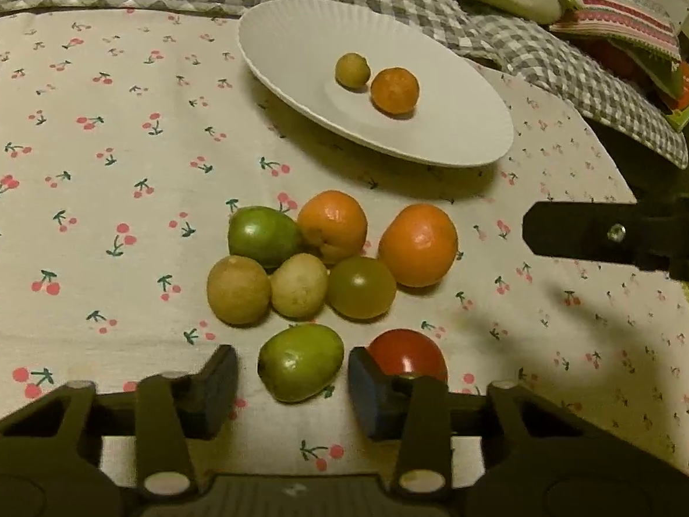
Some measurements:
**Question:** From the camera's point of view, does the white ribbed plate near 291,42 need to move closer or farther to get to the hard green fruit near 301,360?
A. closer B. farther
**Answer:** A

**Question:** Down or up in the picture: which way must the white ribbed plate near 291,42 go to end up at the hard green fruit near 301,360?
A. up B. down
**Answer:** B

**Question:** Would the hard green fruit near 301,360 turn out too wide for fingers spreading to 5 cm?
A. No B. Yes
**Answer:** A

